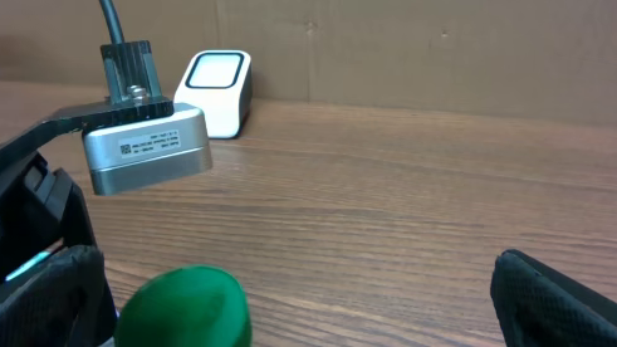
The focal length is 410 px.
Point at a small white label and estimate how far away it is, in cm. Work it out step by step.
Location: (158, 141)
Opposite edges: (119, 149), (178, 138)
Span in the image = sqrt((178 - 119)^2 + (149 - 138)^2) = 60 px
True span: about 2.0 cm
Distance = focal length * true span / span in the image = 410 * 2.0 / 60 = 13.7 cm
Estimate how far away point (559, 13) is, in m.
0.510
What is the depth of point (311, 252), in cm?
35.5
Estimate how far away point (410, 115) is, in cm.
59.9
